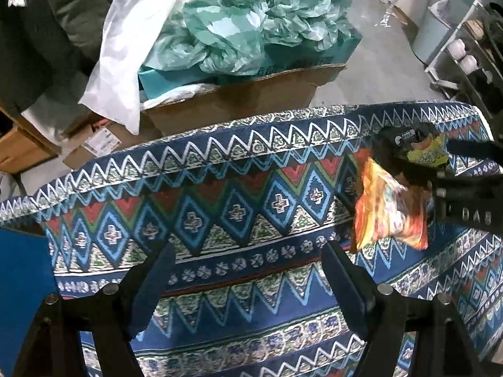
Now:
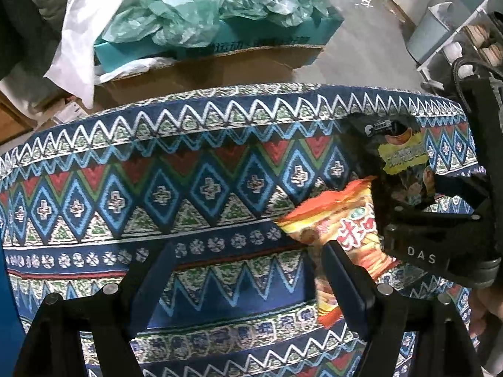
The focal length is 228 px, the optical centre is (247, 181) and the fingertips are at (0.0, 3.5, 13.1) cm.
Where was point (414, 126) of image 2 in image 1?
[434, 132]
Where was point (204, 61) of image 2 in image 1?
[243, 86]
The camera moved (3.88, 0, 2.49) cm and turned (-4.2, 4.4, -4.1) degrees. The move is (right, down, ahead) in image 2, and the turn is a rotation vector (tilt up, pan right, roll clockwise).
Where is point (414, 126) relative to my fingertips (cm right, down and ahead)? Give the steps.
Same point in image 1: (434, 132)
Lens distortion: too large to triangulate
Depth: about 16.9 cm
Right of the camera: about 15.9 cm
Down from the camera: about -5.2 cm
From the fingertips = (right, down, depth) - fingertips = (15.9, -5.2, 16.9) - (0.0, 3.5, 13.1) = (15.9, -8.7, 3.8) cm
Between the fingers? no
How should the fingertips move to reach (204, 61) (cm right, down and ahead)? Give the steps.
Same point in image 1: (243, 86)
Lens distortion: too large to triangulate
Depth: about 26.9 cm
Right of the camera: about -5.6 cm
Down from the camera: about -15.9 cm
From the fingertips = (right, down, depth) - fingertips = (-5.6, -15.9, 26.9) - (0.0, 3.5, 13.1) = (-5.6, -19.4, 13.8) cm
Between the fingers? no
